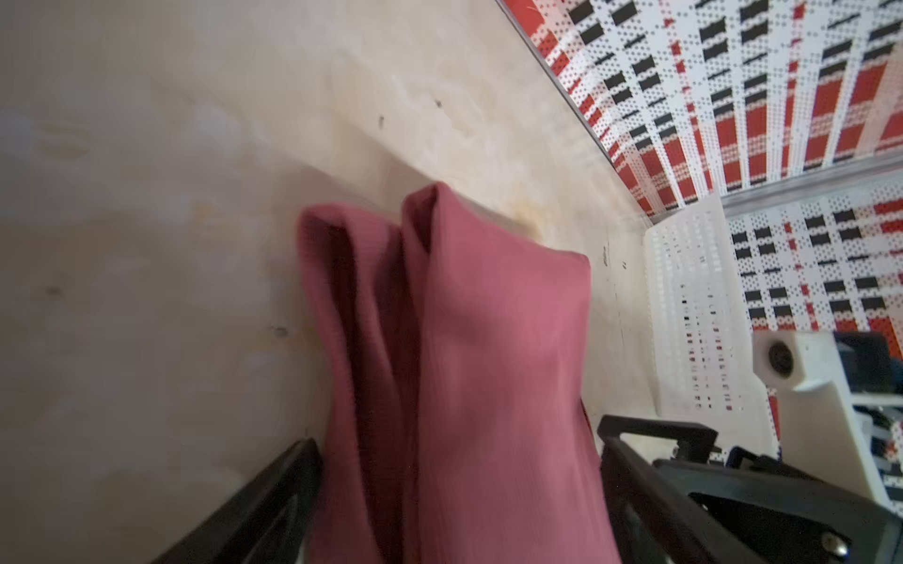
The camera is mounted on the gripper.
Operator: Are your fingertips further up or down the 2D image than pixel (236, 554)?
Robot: up
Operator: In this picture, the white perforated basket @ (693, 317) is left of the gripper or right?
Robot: right
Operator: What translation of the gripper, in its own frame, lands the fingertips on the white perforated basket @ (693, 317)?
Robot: right by 31.4 cm, then down by 14.0 cm, then forward by 28.6 cm
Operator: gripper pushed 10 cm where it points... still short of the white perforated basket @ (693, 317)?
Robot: yes
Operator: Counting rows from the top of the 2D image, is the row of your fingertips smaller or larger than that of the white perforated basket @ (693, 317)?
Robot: larger
